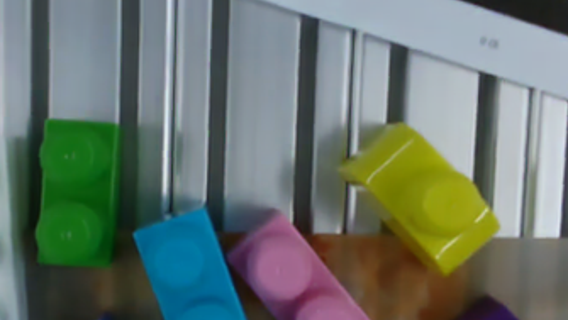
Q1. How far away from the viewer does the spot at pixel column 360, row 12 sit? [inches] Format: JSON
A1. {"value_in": 13.7}

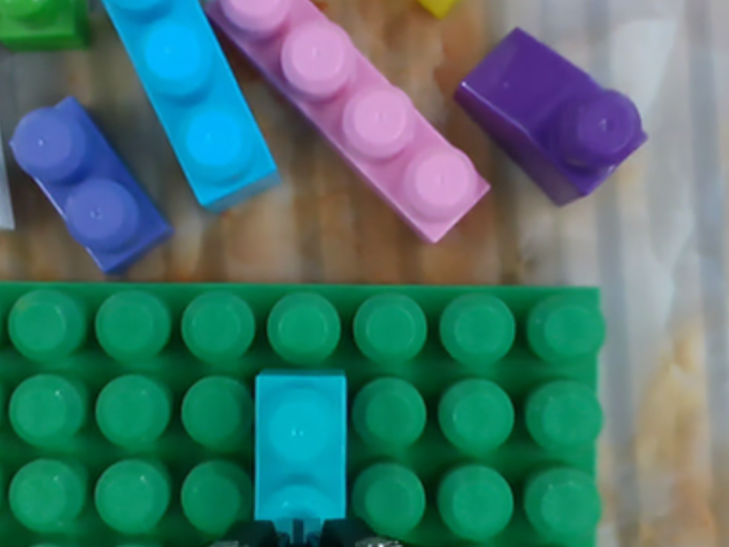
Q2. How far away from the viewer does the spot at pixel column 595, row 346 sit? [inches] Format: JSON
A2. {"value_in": 12.3}

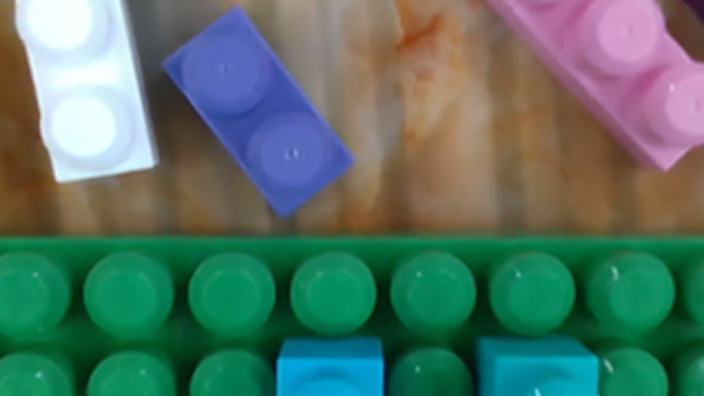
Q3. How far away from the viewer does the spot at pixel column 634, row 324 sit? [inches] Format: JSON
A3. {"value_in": 12.5}

